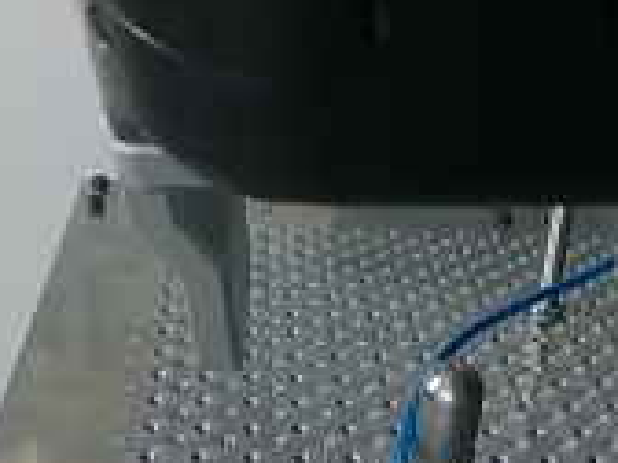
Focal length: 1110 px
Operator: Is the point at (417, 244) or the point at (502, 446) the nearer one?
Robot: point at (502, 446)
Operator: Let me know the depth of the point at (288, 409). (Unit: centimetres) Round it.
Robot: 47
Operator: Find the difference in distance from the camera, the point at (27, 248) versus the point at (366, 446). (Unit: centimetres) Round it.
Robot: 75
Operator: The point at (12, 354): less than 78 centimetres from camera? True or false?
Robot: False
